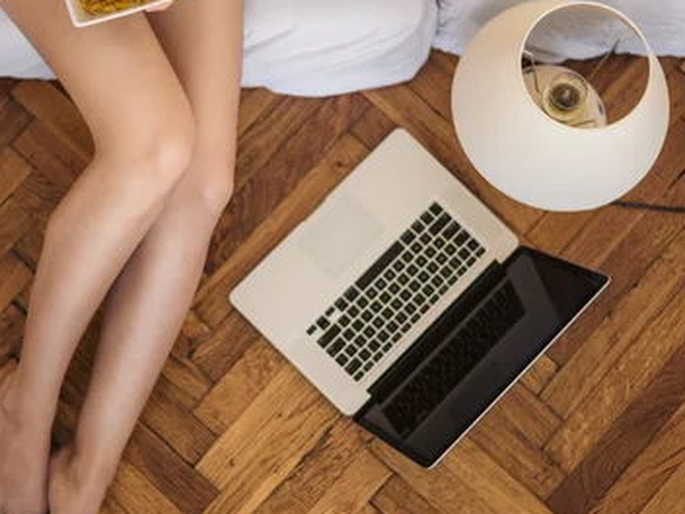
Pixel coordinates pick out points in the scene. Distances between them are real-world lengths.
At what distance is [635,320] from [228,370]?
591 mm

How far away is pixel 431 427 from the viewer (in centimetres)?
126

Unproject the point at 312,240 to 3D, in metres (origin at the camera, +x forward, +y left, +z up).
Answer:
(1.29, 0.04, 0.02)

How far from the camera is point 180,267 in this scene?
1.13 m

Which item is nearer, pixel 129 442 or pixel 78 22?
pixel 78 22

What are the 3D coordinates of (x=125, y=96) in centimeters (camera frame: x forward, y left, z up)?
(99, 24, 17)

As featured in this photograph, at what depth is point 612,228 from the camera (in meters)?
1.38

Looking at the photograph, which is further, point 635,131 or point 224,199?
point 224,199

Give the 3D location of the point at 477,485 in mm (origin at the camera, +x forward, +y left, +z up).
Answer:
(1320, -190, -323)

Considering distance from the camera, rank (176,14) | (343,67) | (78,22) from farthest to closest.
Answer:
(343,67), (176,14), (78,22)

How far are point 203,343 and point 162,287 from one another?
19 cm

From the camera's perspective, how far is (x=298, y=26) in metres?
1.17

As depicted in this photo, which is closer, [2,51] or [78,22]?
[78,22]

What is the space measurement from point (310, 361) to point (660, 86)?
0.58 m

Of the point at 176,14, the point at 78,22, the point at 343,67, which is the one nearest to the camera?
the point at 78,22

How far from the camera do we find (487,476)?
4.34 ft

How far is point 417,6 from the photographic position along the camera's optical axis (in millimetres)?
1192

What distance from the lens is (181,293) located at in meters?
1.15

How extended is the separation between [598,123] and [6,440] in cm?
85

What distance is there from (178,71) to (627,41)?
0.65 m

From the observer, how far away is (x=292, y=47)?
1.20 meters

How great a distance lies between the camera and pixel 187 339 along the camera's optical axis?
1.30 m

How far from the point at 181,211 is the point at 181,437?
0.35 meters
